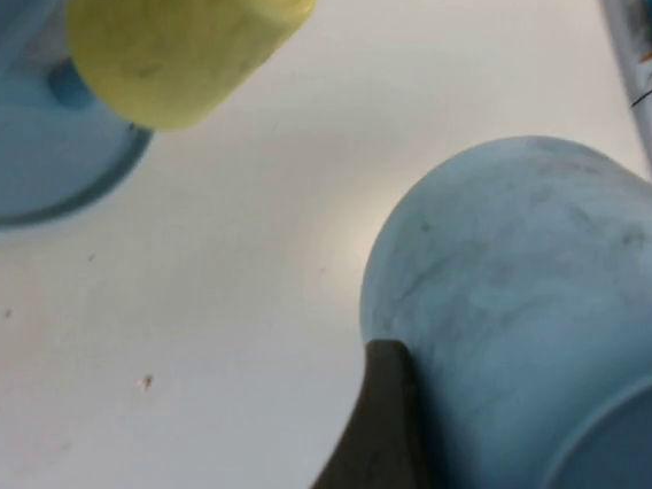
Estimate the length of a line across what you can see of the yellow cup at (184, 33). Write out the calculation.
Actual size ≈ 9.3 cm
Edges: (68, 33), (290, 33)
Size in pixels = 290 − 68 = 222 px
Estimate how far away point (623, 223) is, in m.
0.10
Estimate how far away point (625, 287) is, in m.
0.09
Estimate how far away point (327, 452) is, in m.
0.44
